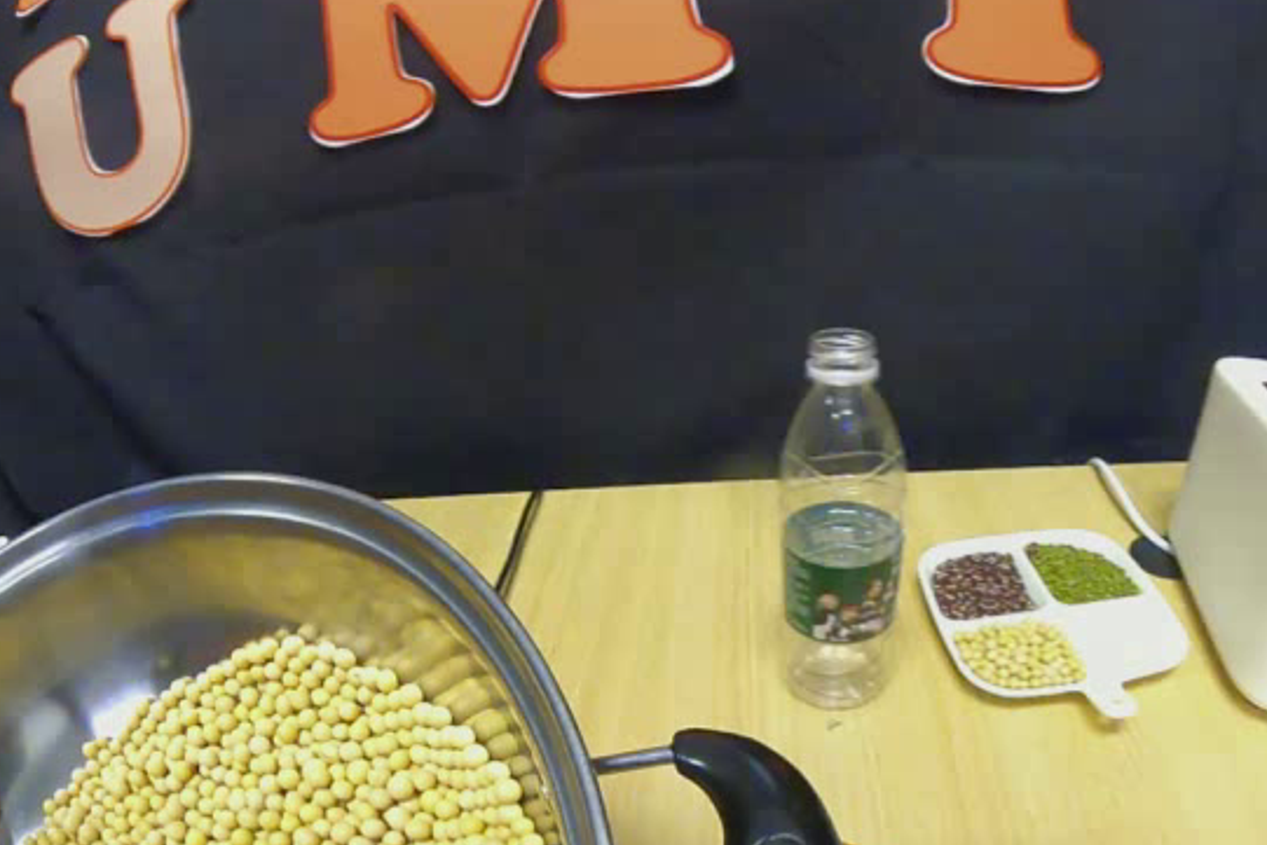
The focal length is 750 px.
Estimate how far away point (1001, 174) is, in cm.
50.7
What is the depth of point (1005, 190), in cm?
51.6
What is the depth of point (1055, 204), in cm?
51.9
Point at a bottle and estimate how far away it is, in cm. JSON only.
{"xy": [846, 443], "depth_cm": 32.2}
